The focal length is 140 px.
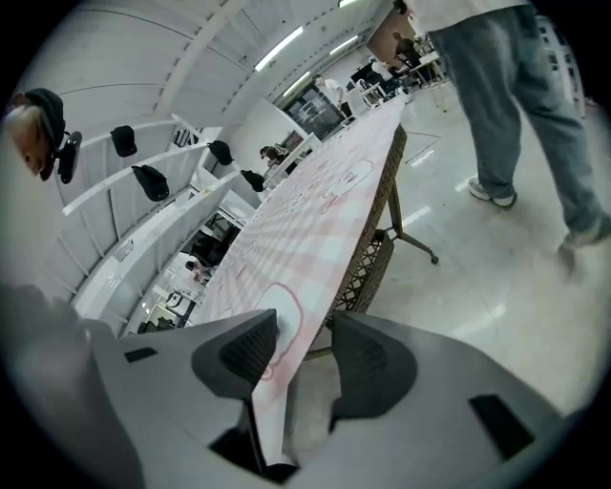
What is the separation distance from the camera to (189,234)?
1.049 metres

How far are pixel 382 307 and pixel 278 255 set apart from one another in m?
0.666

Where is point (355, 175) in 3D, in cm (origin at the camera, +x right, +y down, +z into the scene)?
(5.8, -7.8, 15.5)

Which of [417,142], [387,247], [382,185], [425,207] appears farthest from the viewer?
[417,142]

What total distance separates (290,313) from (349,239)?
0.262ft

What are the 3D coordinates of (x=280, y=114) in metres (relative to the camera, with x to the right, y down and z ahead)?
(-0.765, -3.742, 3.383)

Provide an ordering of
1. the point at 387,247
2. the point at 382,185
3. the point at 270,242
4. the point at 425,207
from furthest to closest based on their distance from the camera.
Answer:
the point at 425,207 > the point at 387,247 > the point at 270,242 > the point at 382,185

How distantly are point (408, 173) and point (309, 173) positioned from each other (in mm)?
1093

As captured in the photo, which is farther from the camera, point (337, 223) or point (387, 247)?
point (387, 247)

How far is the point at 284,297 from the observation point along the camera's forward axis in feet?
0.425

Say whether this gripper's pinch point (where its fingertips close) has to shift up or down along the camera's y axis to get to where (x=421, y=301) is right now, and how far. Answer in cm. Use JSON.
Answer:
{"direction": "down", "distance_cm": 20.5}

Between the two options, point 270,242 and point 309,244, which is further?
point 270,242

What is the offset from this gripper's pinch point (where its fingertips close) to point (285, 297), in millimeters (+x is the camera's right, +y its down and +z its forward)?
(-12, -1, 22)

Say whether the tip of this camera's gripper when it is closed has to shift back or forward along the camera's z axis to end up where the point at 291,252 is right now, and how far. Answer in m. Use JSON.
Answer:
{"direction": "forward", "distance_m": 0.062}

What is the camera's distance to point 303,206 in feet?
0.795

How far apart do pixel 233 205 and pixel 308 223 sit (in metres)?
1.681

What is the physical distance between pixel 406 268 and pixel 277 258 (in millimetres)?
714

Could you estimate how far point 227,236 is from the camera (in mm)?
1712

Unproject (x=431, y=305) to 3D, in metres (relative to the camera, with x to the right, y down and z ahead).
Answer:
(0.518, 0.263, 0.454)

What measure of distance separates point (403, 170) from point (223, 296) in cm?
148.0

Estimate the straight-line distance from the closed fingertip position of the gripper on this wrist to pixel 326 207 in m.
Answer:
0.116

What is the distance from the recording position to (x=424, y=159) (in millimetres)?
912

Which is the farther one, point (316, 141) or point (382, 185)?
point (316, 141)

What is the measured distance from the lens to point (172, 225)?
56.1 centimetres

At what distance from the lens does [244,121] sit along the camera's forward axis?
3369mm

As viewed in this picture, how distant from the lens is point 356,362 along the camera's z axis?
79 mm

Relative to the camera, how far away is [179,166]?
0.881 meters
